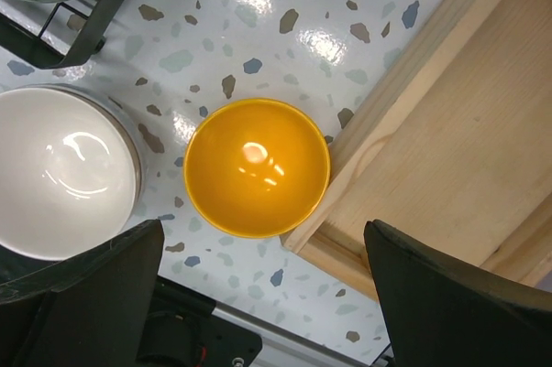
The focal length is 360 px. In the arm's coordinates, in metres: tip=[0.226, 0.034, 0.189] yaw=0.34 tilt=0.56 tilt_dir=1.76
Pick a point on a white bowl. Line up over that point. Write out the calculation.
White bowl: pixel (51, 168)
Where the gripper would land: (246, 143)
Offset right in the image ≈ -0.170 m
Offset up in the image ≈ -0.026 m
Image right, in the arm's axes = (cos(yaw), sin(yaw)) = (cos(0.34), sin(0.34)) = (0.943, 0.333)
Image up, in the arm's axes = (-sin(yaw), cos(yaw)) = (-0.333, 0.943)
Move = offset right × image right + offset up × image up = -0.170 × (0.943, 0.333) + (-0.026) × (-0.333, 0.943) = (-0.152, -0.081) m
New position = tip + move = (0.226, 0.034) + (-0.152, -0.081) = (0.074, -0.047) m
Distance to move = √((-0.152)² + (-0.081)²) = 0.172 m
Lined up already (within 0.02 m)? 0.172 ≥ 0.02, so no
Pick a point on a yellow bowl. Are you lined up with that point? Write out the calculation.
Yellow bowl: pixel (257, 161)
Where the gripper would land: (246, 143)
Offset right in the image ≈ 0.009 m
Offset up in the image ≈ -0.017 m
Image right, in the arm's axes = (cos(yaw), sin(yaw)) = (cos(0.34), sin(0.34)) = (0.943, 0.333)
Image up, in the arm's axes = (-sin(yaw), cos(yaw)) = (-0.333, 0.943)
Move = offset right × image right + offset up × image up = 0.009 × (0.943, 0.333) + (-0.017) × (-0.333, 0.943) = (0.014, -0.013) m
New position = tip + move = (0.226, 0.034) + (0.014, -0.013) = (0.240, 0.021) m
Distance to move = √(0.014² + (-0.013)²) = 0.019 m
Lined up (within 0.02 m)? 0.019 < 0.02, so yes
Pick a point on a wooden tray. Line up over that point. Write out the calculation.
Wooden tray: pixel (443, 156)
Where the gripper would land: (246, 143)
Offset right in the image ≈ 0.187 m
Offset up in the image ≈ -0.020 m
Image right, in the arm's axes = (cos(yaw), sin(yaw)) = (cos(0.34), sin(0.34)) = (0.943, 0.333)
Image up, in the arm's axes = (-sin(yaw), cos(yaw)) = (-0.333, 0.943)
Move = offset right × image right + offset up × image up = 0.187 × (0.943, 0.333) + (-0.020) × (-0.333, 0.943) = (0.183, 0.043) m
New position = tip + move = (0.226, 0.034) + (0.183, 0.043) = (0.409, 0.077) m
Distance to move = √(0.183² + 0.043²) = 0.188 m
Lined up already (within 0.02 m)? 0.188 ≥ 0.02, so no
